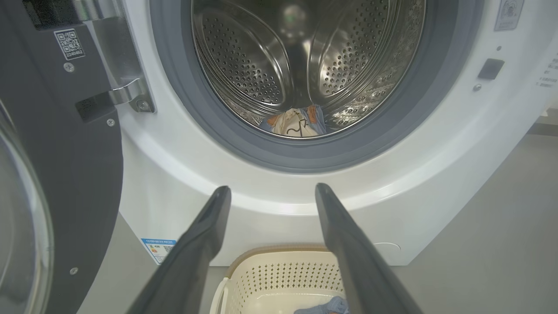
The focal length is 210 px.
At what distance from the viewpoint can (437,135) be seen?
0.281 meters

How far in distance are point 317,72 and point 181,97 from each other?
0.370m

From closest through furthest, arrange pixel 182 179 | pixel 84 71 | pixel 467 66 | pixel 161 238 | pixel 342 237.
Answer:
1. pixel 342 237
2. pixel 84 71
3. pixel 467 66
4. pixel 182 179
5. pixel 161 238

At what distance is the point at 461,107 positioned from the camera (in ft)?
0.842

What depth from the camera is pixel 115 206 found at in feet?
0.715

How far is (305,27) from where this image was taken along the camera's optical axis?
1.501 feet

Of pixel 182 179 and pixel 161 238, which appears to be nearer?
pixel 182 179

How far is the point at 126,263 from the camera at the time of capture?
464 mm

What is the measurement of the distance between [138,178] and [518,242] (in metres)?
0.925

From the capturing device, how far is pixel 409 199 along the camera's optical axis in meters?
0.337

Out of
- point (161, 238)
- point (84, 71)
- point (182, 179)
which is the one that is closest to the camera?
point (84, 71)

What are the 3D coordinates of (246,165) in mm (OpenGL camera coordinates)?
(-46, -17, -306)

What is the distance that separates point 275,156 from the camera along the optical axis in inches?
11.82

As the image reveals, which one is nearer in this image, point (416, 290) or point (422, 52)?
point (422, 52)

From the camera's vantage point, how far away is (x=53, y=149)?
0.151 metres

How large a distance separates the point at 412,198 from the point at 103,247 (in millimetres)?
407

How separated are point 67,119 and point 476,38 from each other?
37.8 cm

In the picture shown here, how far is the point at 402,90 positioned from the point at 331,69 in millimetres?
269

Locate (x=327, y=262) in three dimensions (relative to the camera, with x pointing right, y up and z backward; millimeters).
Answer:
(92, -207, -410)

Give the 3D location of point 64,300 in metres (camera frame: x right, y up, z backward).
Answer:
(-0.192, -0.131, -0.180)

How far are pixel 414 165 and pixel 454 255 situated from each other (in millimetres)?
409

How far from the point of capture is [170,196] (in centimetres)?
31.7

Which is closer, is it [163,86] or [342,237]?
[342,237]
